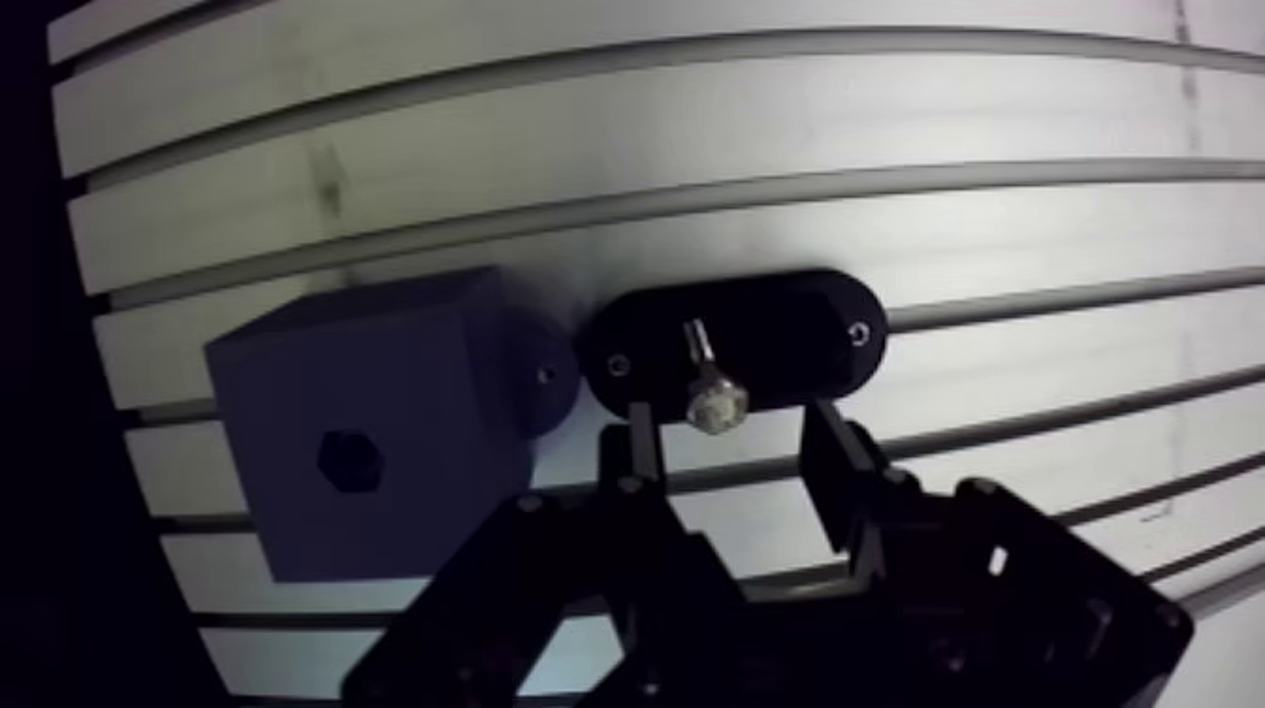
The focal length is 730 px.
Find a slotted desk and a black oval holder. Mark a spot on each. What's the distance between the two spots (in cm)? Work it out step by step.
Slotted desk: at (753, 134), depth ≈ 22.8 cm
Black oval holder: at (791, 330), depth ≈ 23.1 cm
Offset in the image plane ≈ 6.6 cm
Depth offset = 23.1 - 22.8 = 0.3 cm
Total distance = sqrt(offset in the image plane^2 + depth offset^2) = sqrt(6.6^2 + 0.3^2) = 6.6 cm
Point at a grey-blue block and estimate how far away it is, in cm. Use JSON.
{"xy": [415, 377], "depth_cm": 17.7}
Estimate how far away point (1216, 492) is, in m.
0.27
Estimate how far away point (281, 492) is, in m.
0.19
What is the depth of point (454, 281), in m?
0.21
